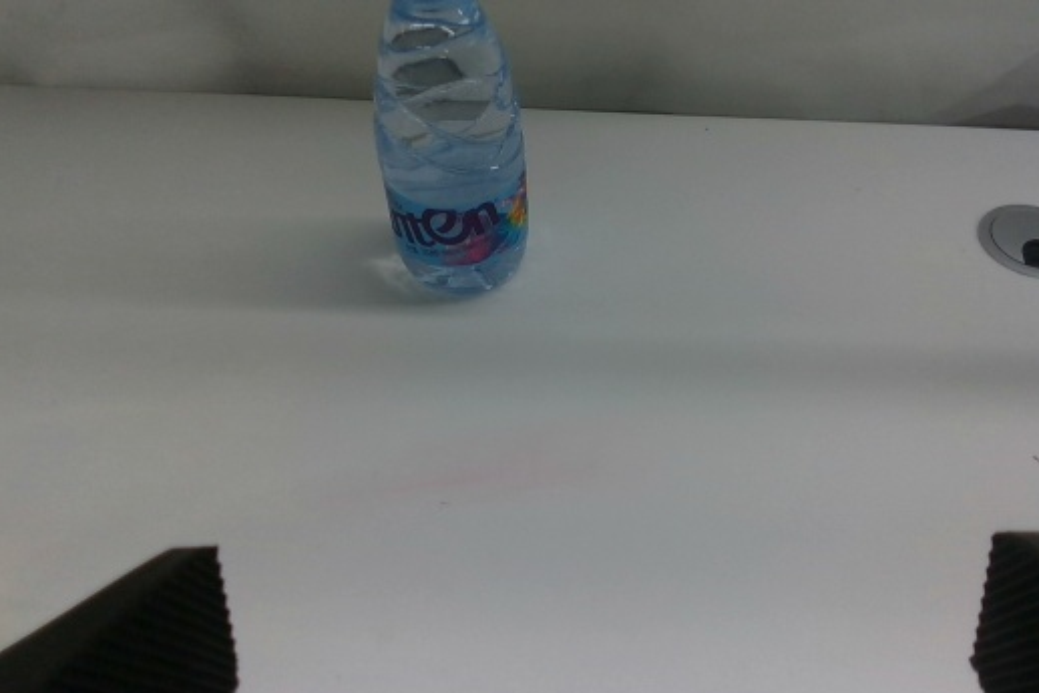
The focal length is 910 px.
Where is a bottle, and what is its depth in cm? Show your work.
Position in the image: (449, 129)
Opposite edges: (379, 152), (521, 139)
Apparent size = sqrt((521 - 379)^2 + (152 - 139)^2) = 143 px
Real size ≈ 6.2 cm
Depth = focal length * real size / apparent size = 910 * 6.2 / 143 = 39.5 cm
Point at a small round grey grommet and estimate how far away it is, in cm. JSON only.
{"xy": [1033, 242], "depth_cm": 47.4}
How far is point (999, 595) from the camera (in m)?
0.11
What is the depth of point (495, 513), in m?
0.37
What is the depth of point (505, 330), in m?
0.43
